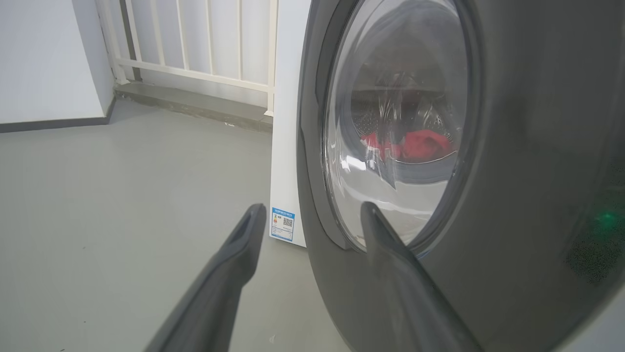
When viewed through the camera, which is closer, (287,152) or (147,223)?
(287,152)

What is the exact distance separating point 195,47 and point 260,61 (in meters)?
0.35

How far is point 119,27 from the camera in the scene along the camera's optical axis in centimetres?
121.4

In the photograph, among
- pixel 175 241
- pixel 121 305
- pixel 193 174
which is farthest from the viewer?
pixel 193 174

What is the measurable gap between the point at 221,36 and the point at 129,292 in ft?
3.59

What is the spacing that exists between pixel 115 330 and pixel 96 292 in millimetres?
119

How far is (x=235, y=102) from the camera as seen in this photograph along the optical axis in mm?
1366

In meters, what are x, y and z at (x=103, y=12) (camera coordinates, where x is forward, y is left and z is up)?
(1.183, 1.083, 0.820)

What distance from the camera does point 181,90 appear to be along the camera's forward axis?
1.41m

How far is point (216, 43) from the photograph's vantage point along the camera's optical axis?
115.2 cm

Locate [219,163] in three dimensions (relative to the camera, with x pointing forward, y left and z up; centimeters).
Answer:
(103.7, 39.4, 2.5)

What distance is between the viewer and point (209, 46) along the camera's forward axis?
3.831ft

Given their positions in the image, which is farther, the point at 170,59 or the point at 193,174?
the point at 170,59

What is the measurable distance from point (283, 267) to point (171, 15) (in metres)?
1.27

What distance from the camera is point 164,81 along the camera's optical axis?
1.40m

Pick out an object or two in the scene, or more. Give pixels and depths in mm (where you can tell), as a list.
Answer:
- grey floor (122, 195): 809 mm
- clothes (420, 143)
- white railing (210, 39): 1145 mm
- door (537, 147)
- small blue label (282, 224): 670 mm

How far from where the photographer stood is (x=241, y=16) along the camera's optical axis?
1060 millimetres

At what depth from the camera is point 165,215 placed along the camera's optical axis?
2.462 feet
